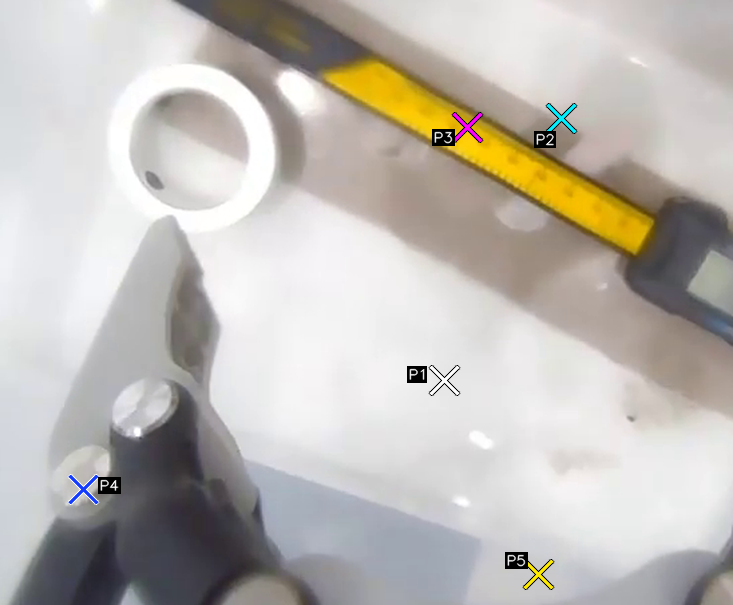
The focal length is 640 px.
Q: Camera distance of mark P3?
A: 187 mm.
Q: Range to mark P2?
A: 189 mm.
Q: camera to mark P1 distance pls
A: 225 mm.
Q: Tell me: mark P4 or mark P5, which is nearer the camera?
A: Mark P4.
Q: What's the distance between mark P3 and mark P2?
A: 31 mm.
